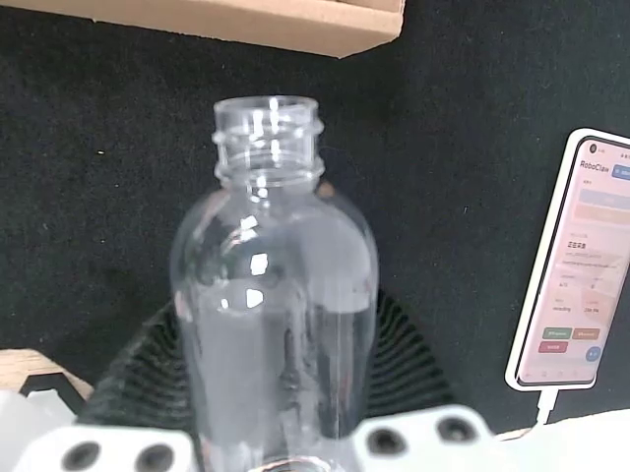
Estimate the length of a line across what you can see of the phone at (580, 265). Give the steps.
Physical span ≈ 15.8 cm
Edges: (548, 387), (616, 136)
Span in the image = sqrt((616 - 548)^2 + (387 - 136)^2) = 260 px
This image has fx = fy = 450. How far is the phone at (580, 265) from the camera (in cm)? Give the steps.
Distance from the camera = focal length * physical span / span in the image = 450 * 15.8 / 260 = 27.3 cm
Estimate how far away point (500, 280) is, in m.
0.256
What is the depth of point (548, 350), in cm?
27.7
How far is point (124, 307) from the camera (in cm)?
20.0
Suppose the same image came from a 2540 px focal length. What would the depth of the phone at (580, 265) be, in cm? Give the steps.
Distance from the camera = focal length * physical span / span in the image = 2540 * 15.8 / 260 = 154.4 cm
